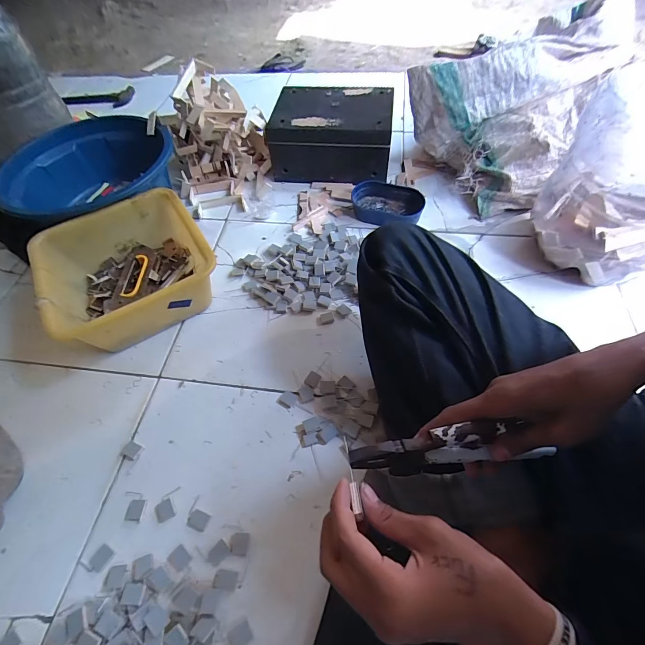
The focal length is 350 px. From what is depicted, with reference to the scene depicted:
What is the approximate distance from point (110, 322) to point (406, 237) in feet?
1.509

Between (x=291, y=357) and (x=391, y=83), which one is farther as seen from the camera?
(x=391, y=83)

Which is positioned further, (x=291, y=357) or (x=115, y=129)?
(x=115, y=129)

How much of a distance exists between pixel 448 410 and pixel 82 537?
504 mm

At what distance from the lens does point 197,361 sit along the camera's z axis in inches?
23.93

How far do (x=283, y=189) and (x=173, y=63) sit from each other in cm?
165.5

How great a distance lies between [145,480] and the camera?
19.65 inches

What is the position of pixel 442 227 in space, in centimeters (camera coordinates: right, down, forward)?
(25.8, -20.6, 75.9)

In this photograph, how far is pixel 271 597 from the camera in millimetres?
422

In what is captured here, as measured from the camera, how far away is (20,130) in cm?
89.2

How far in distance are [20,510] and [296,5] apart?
2613 millimetres

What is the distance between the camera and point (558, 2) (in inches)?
60.50

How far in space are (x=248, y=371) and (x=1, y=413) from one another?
40.2 cm

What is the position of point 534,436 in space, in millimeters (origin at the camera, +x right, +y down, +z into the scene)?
(178, 96, 295)

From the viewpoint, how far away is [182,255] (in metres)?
0.706

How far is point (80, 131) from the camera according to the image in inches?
32.61

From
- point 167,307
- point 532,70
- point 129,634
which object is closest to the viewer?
point 129,634

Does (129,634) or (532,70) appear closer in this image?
(129,634)

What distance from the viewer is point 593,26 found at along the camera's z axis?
0.684 meters

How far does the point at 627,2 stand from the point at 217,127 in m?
0.876

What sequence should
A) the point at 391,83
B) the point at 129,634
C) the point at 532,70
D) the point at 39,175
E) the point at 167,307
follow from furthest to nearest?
the point at 391,83 → the point at 39,175 → the point at 532,70 → the point at 167,307 → the point at 129,634

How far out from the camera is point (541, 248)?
0.661 metres

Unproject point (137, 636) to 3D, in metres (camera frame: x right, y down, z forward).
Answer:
(-0.208, 0.353, 0.395)
